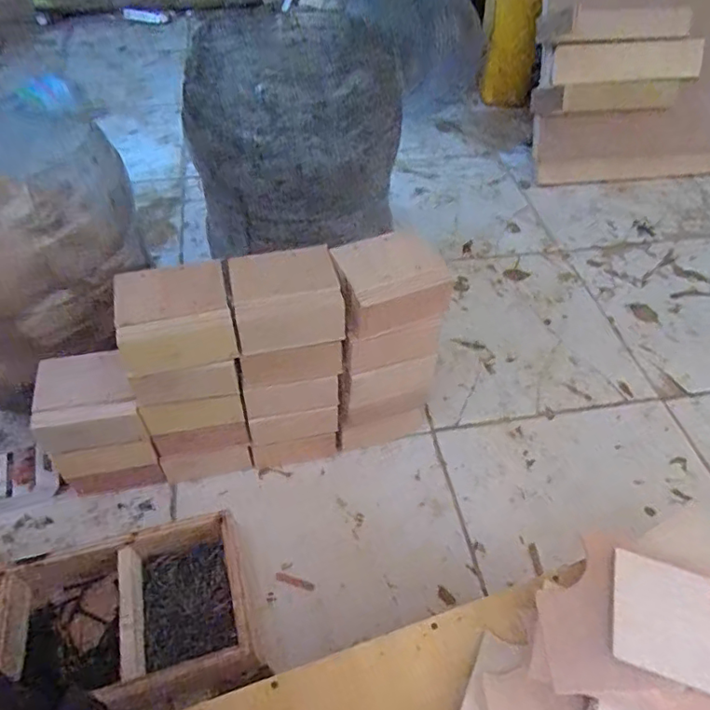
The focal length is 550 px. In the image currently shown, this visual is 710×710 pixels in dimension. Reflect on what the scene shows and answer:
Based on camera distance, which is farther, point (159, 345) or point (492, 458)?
point (492, 458)

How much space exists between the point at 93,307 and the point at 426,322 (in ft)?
1.072

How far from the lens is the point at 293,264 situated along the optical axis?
482 mm

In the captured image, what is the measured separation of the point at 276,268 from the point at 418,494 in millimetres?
294

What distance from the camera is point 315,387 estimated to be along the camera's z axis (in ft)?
1.761

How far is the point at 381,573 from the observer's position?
0.551 m

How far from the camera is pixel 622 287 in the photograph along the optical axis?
83.7 cm

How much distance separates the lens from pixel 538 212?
96.7 cm

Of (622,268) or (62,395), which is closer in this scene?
(62,395)

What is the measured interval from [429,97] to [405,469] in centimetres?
85.6

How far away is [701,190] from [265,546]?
98.1cm

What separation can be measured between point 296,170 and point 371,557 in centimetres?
40.3

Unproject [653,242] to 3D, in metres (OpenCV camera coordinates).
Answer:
(0.489, -0.184, 0.907)

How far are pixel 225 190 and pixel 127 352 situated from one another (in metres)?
0.245

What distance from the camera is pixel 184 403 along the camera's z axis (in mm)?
509

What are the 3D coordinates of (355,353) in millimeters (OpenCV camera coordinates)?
(0, -1, 517)

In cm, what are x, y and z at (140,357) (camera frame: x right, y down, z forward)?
(-18.0, 0.2, 46.0)

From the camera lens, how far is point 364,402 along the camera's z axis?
0.576 meters

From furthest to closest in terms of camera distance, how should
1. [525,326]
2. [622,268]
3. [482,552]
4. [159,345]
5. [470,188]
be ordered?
[470,188], [622,268], [525,326], [482,552], [159,345]

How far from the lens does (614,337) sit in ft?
2.506

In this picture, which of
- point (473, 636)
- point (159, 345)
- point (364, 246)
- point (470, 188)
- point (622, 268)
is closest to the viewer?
point (473, 636)

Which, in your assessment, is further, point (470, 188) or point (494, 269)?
point (470, 188)

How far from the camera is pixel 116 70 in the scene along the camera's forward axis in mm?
1187
